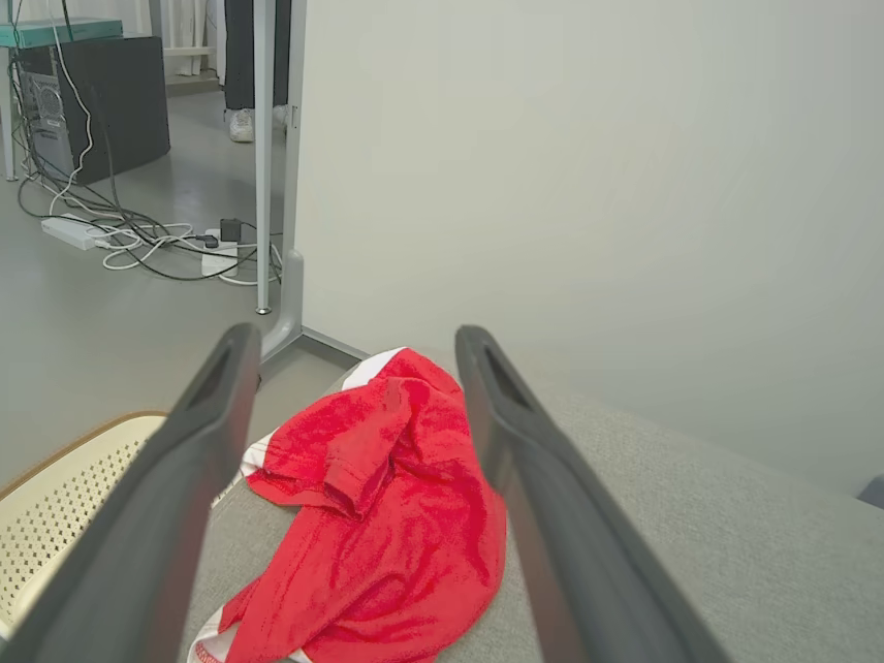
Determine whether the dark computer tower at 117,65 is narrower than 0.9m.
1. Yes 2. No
1.
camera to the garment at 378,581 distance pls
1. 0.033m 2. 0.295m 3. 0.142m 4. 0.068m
2.
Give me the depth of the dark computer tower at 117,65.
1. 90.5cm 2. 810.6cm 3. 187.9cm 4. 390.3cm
3.
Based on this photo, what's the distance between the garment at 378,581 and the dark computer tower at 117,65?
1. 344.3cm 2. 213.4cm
2.
